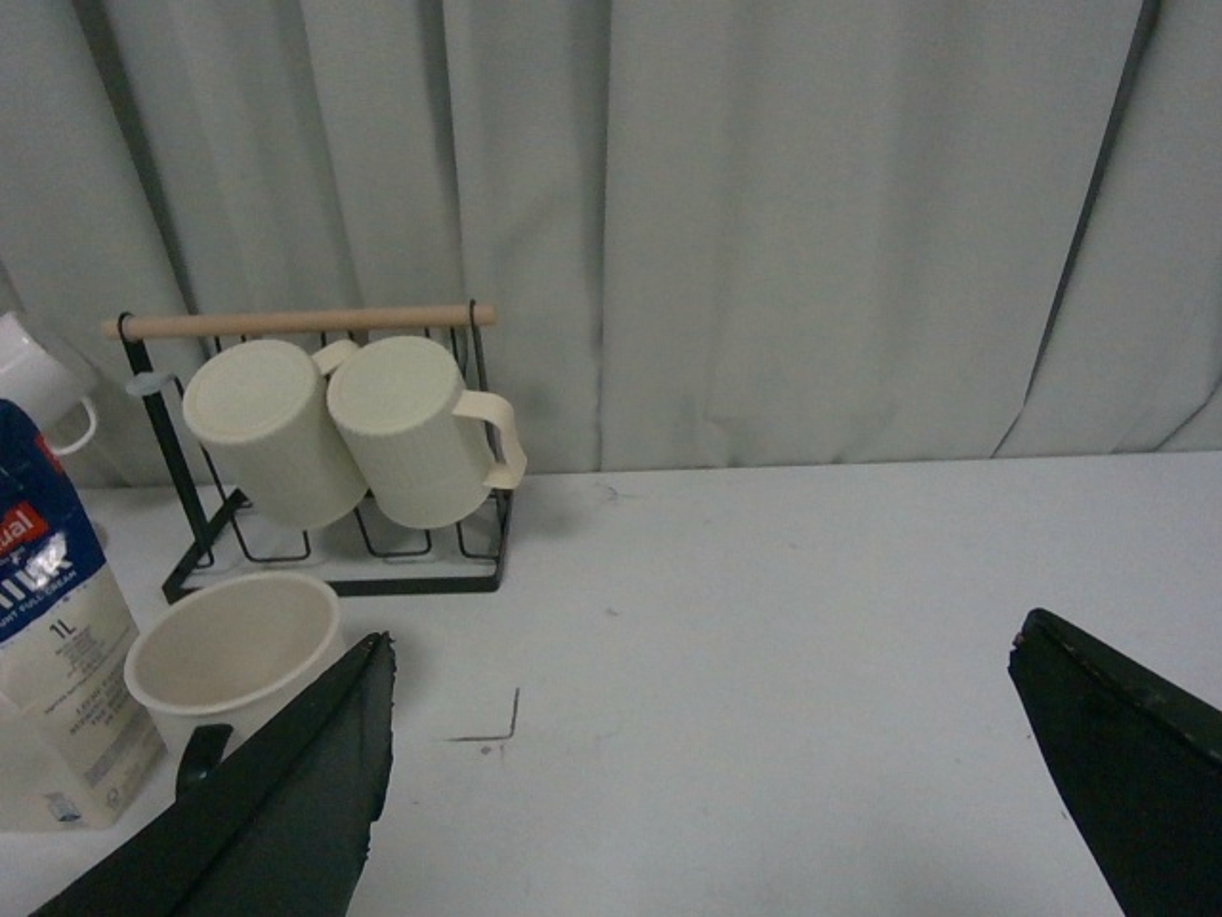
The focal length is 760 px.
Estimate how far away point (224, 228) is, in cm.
49.8
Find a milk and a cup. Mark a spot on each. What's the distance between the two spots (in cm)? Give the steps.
Milk: pixel (48, 633), depth ≈ 31.8 cm
Cup: pixel (231, 640), depth ≈ 39.6 cm
Difference in the image plane ≈ 4.4 cm
Depth difference = 39.6 − 31.8 = 7.8 cm
Total distance = √(difference in the image plane² + depth difference²) = √(4.4² + 7.8²) = 9.0 cm
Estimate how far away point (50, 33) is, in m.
0.421
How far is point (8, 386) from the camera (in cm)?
46.8
